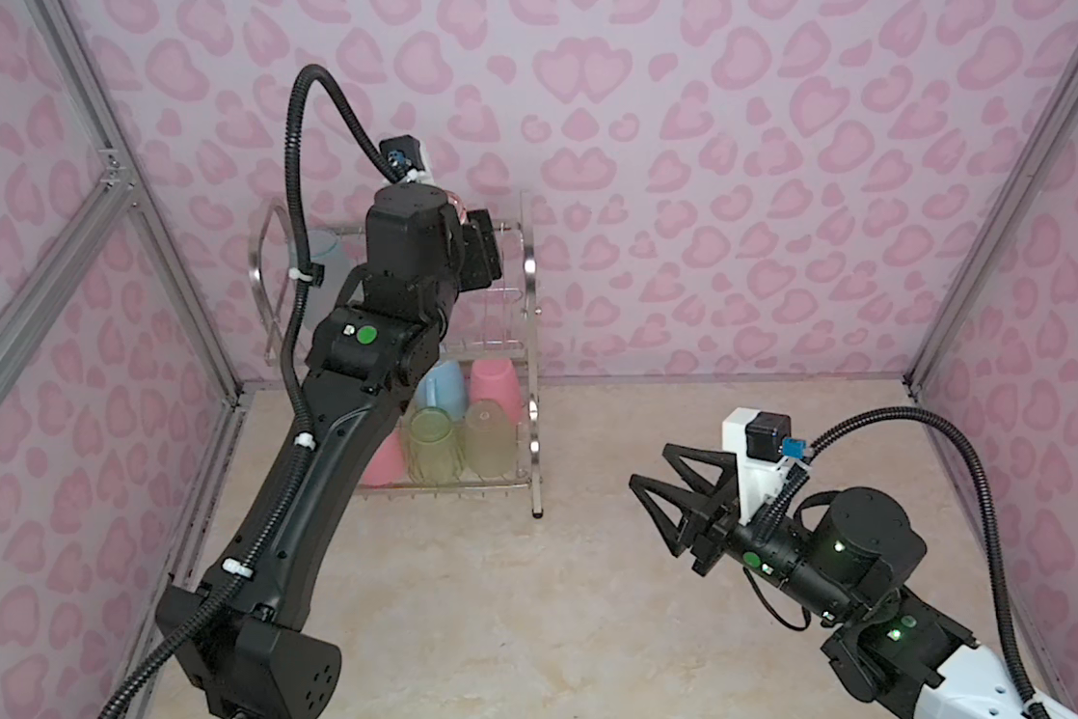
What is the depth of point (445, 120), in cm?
92.8
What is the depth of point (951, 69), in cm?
88.4
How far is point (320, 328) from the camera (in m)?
0.547
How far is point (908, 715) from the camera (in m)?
0.542
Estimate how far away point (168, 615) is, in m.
0.473
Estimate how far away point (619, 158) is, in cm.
97.5
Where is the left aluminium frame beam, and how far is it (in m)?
(114, 190), 0.907 m
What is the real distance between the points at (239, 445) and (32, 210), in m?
0.454
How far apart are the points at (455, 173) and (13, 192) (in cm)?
50.5
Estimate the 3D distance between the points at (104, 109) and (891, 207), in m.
1.043
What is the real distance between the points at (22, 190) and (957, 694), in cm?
101.2
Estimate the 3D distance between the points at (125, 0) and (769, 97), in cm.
76.8
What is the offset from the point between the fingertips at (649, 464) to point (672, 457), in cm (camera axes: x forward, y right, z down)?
1.2, 2.4, -0.6
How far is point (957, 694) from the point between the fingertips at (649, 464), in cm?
29.8
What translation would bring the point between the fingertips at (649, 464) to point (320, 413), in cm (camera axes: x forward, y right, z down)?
-15.5, -26.0, -4.1
